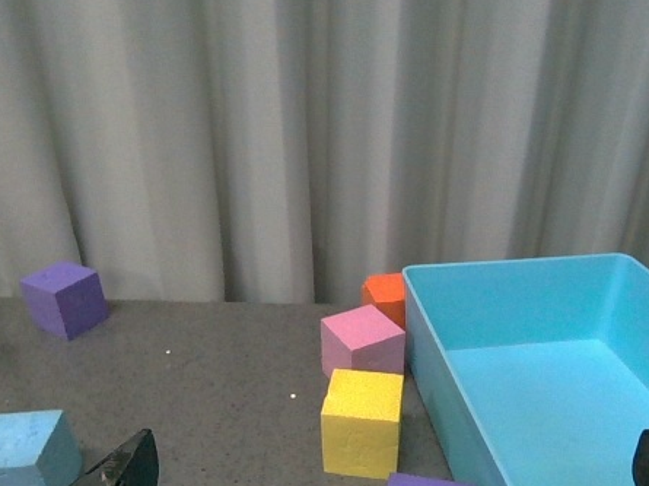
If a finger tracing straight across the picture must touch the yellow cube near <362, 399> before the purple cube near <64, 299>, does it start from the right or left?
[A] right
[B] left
[A] right
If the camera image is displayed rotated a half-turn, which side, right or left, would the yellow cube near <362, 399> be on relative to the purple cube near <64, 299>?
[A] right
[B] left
[B] left
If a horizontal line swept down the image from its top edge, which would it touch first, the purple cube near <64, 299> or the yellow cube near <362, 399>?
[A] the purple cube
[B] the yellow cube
[A] the purple cube
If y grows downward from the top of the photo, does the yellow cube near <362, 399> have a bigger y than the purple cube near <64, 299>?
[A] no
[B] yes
[B] yes
